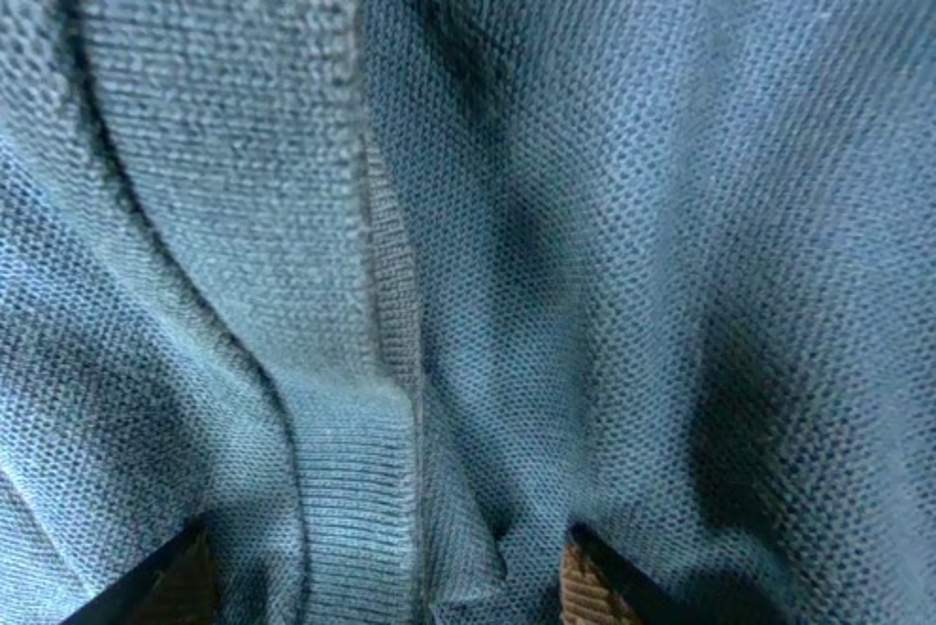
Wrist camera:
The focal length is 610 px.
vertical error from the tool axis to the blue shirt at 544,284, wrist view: 0.040m up
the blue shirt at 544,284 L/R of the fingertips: Right
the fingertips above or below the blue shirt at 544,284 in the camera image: Below
